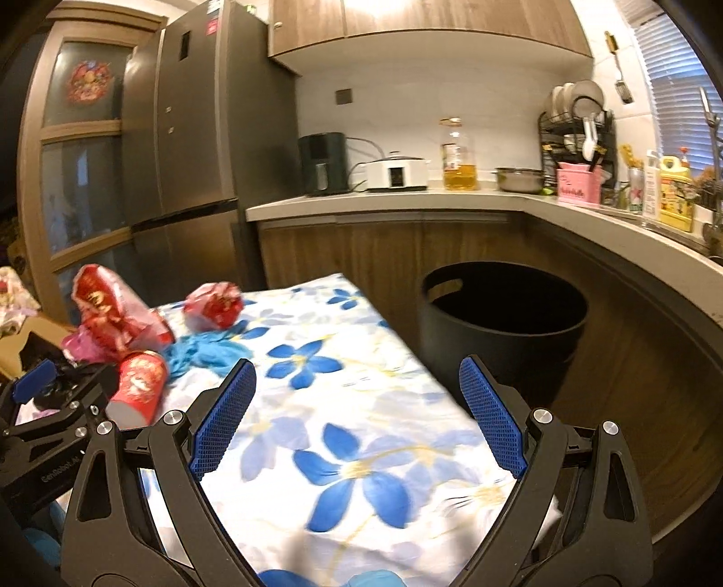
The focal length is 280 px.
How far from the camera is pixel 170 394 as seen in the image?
0.25m

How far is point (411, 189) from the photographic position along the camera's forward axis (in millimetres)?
1066

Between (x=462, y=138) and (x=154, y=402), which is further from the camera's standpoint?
(x=462, y=138)

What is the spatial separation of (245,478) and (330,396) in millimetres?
121

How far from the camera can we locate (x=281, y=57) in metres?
0.91

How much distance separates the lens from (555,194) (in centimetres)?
104.5

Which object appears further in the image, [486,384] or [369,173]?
[369,173]

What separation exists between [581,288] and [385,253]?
2.066 feet

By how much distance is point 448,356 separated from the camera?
0.880ft

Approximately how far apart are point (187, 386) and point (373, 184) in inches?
40.65

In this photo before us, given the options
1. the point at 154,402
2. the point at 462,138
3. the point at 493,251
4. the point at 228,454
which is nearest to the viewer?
the point at 228,454

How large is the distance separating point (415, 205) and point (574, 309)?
63.2 cm

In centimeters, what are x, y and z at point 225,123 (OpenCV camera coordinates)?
(-46.8, -58.1, 76.3)

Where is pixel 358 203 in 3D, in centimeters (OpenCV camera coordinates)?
(0.0, -27.1, 87.0)

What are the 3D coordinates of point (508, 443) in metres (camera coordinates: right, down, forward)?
(0.046, 0.048, 0.066)

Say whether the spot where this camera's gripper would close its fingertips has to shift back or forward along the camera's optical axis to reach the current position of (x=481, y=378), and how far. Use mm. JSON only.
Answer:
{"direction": "back", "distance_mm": 36}

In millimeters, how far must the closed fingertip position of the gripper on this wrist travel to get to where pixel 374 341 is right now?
247

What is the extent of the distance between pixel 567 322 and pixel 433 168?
117.4 centimetres

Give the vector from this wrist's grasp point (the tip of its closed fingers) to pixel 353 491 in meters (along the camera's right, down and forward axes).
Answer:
(-0.004, 0.115, 0.034)

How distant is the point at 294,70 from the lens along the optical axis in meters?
1.09

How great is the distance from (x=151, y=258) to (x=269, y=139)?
0.79 m

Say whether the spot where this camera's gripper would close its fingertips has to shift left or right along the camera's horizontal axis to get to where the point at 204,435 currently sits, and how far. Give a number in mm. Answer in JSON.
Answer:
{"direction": "left", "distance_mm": 48}

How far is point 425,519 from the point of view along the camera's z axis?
0.14 meters

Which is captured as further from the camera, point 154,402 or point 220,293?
point 220,293

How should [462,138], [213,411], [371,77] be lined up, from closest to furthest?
[213,411], [462,138], [371,77]

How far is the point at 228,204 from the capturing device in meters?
0.87

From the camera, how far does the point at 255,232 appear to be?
1010 mm
